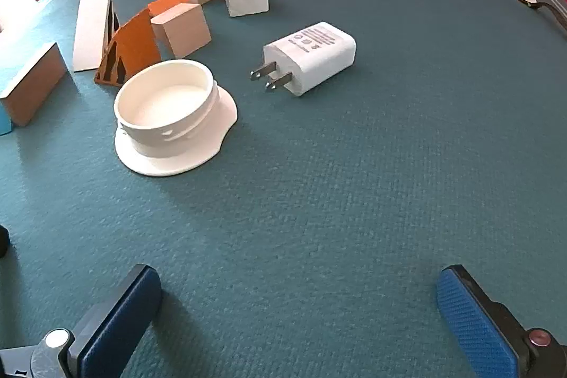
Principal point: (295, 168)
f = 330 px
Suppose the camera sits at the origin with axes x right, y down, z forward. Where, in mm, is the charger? (5, -57, 156)
